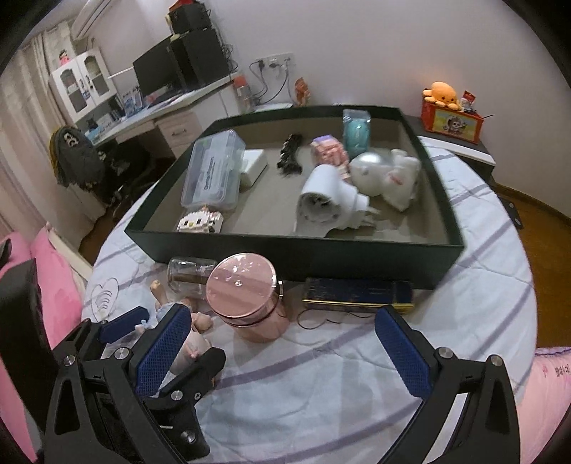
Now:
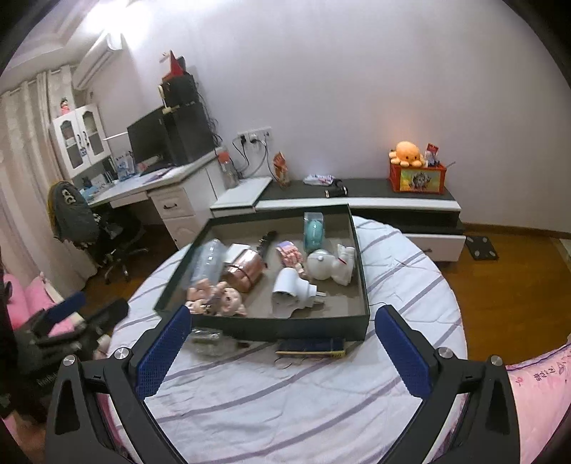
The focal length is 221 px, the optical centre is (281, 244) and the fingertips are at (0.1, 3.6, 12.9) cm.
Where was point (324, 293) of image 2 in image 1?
[377, 211]
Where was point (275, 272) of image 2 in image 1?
[304, 176]
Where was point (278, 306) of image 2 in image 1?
[305, 221]
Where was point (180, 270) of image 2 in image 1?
[169, 179]
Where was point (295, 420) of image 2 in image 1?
[326, 418]
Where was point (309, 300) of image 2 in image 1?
[355, 217]
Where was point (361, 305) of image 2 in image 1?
[437, 232]
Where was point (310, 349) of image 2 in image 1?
[360, 298]
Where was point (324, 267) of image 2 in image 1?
[371, 181]
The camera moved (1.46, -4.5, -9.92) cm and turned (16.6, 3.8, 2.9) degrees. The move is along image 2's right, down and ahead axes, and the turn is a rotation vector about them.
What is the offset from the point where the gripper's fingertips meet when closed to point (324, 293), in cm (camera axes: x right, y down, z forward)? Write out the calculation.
In image 1: (377, 211)
Lens distortion: too large to triangulate
Estimated depth ≈ 27.8 cm
Right of the camera ≈ 5.6 cm
Down from the camera ≈ 6.3 cm
Offset = (right, down, depth) − fingertips = (5.6, 6.3, 27.8) − (0.1, 3.6, 12.9) = (5.5, 2.7, 14.9) cm
Would the fingertips close on that exact spot? no
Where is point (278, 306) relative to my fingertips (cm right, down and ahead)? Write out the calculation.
In image 1: (305, 221)
Lens distortion: too large to triangulate
Estimated depth ≈ 28.1 cm
Right of the camera = (x − centre x) × depth / focal length = (278 − 281) × 28.1 / 221 = -0.4 cm
Down from the camera = (y − centre y) × depth / focal length = (306 − 244) × 28.1 / 221 = 7.9 cm
Offset = (right, down, depth) − fingertips = (-0.4, 7.9, 28.1) − (0.1, 3.6, 12.9) = (-0.5, 4.3, 15.2) cm
Would the fingertips close on that exact spot? no
